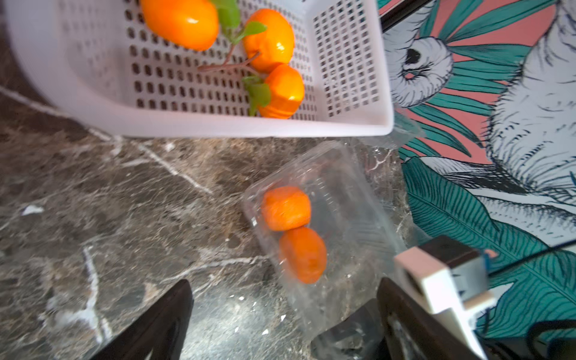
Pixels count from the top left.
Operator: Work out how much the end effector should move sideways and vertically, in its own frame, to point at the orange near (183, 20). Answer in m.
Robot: Left 0.083 metres, up 0.119 metres
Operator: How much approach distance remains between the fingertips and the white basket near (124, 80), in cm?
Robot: 13.4 centimetres
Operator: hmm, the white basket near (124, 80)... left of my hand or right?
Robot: Left
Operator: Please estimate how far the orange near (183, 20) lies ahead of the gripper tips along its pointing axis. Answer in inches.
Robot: 5.6 inches
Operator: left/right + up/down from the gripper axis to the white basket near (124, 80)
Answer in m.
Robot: Left 0.141 metres, up 0.077 metres
